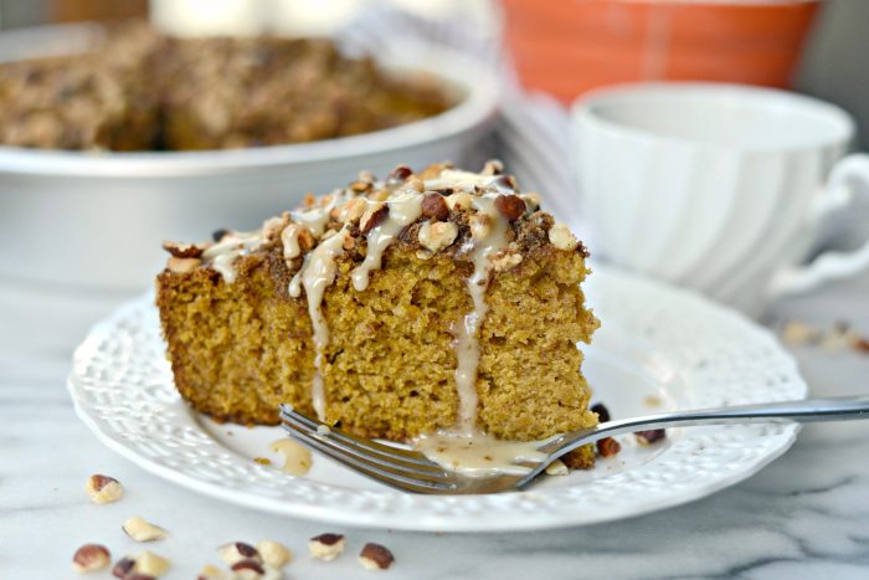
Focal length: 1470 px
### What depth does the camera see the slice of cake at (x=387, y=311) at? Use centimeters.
36.8 centimeters

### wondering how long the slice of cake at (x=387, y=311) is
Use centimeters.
10.7 centimeters

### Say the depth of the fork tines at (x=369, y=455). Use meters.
0.351 meters

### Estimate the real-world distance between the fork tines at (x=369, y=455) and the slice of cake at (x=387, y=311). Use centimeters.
3.8 centimeters

